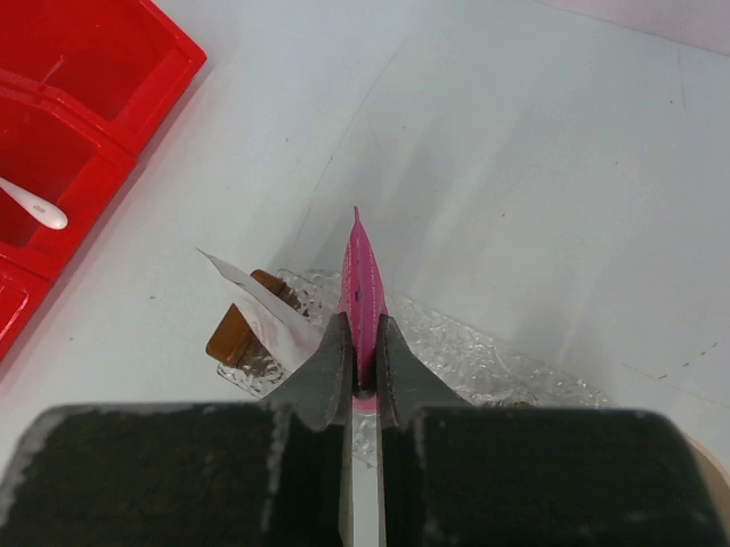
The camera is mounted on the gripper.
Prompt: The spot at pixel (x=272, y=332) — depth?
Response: 20.2cm

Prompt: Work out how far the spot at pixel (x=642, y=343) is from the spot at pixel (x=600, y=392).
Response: 4.9cm

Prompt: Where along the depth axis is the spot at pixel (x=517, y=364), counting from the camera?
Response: 31.9cm

